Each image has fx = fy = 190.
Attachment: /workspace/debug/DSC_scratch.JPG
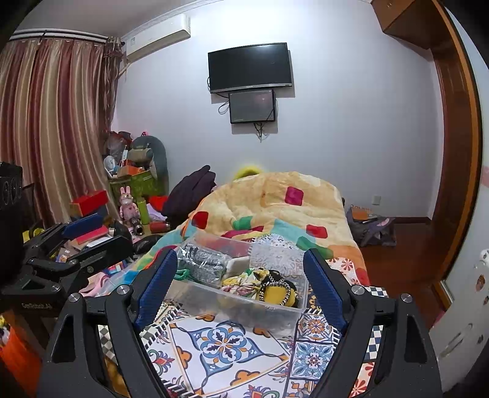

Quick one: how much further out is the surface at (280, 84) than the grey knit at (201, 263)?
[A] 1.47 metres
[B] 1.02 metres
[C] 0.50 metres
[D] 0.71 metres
B
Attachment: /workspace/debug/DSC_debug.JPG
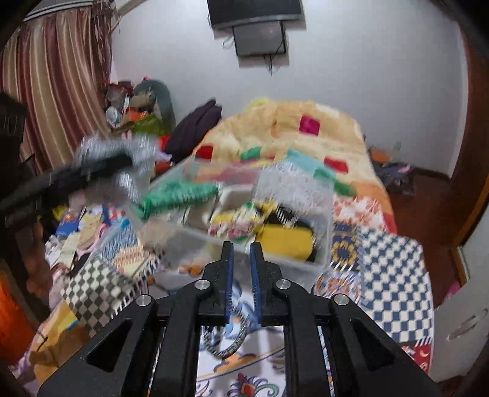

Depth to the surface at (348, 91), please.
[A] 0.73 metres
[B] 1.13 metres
B
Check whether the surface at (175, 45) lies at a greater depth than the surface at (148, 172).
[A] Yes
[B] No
A
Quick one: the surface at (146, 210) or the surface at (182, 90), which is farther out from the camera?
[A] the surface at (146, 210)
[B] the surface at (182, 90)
B
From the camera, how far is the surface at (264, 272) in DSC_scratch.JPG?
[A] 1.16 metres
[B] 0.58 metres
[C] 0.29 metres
C
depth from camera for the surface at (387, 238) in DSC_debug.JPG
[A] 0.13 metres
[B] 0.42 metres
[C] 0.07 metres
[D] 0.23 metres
D
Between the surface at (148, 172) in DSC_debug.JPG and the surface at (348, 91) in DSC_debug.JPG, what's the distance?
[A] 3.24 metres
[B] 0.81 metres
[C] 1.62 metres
C
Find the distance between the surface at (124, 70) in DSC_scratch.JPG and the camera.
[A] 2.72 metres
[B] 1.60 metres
B
